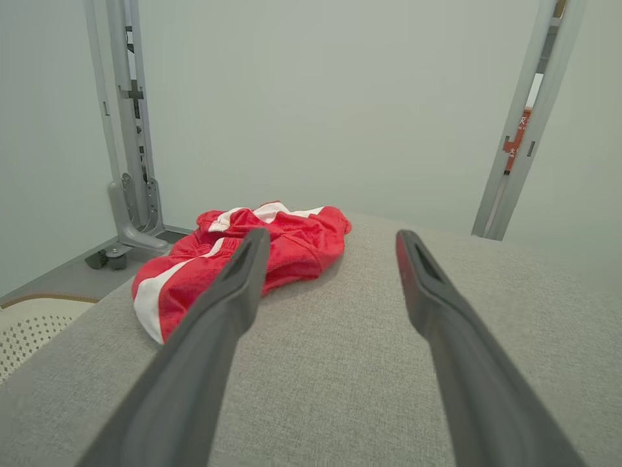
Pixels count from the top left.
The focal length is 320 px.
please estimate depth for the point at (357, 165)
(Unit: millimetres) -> Approximately 846 mm.
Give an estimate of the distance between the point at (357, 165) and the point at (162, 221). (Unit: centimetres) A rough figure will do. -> It's about 71 cm.
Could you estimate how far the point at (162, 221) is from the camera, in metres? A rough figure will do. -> Depth: 1.12 m.
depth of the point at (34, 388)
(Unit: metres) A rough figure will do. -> Roughly 0.25 m from the viewpoint.
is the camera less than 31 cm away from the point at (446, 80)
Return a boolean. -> False
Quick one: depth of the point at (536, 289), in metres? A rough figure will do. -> Roughly 0.38 m from the viewpoint.
